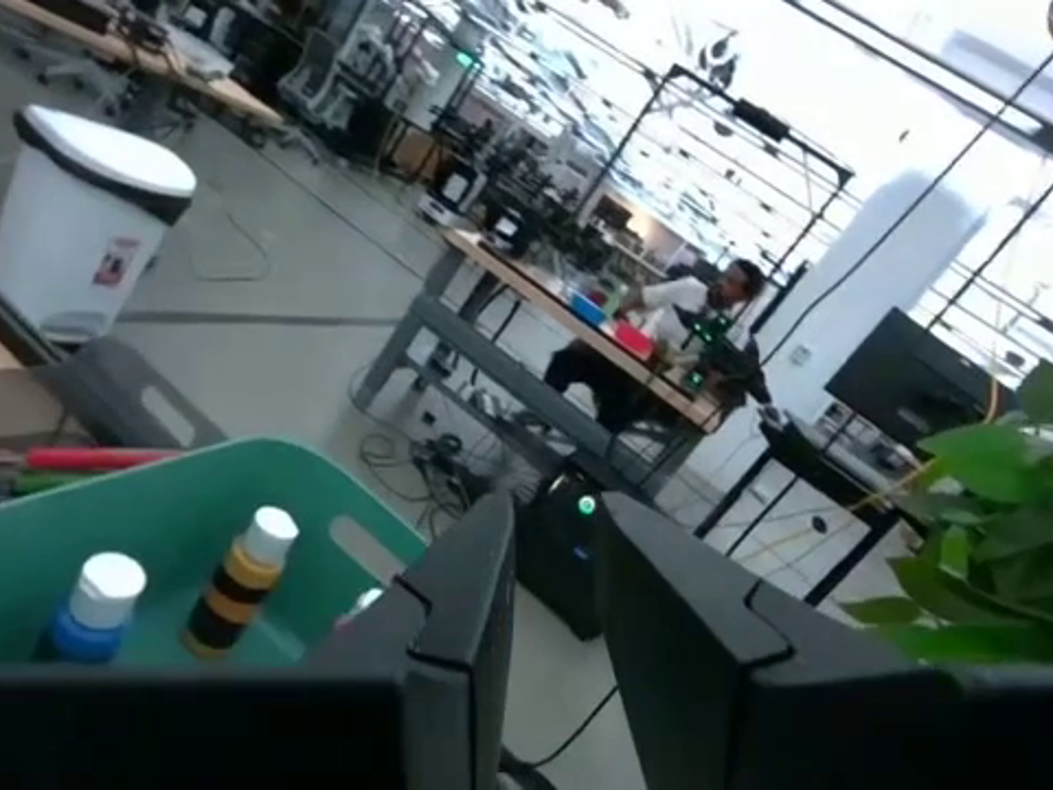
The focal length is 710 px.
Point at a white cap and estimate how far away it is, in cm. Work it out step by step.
Location: (110, 584)
Opposite edges: (79, 578), (132, 604)
Size in the image = √((132 − 79)² + (604 − 578)²) = 59 px
Actual size ≈ 2.5 cm
Distance from the camera = focal length × actual size ÷ size in the image = 710 × 2.5 ÷ 59 = 30.1 cm
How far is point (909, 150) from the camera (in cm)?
385.0
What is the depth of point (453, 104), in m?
4.88
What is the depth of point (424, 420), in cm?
324.3
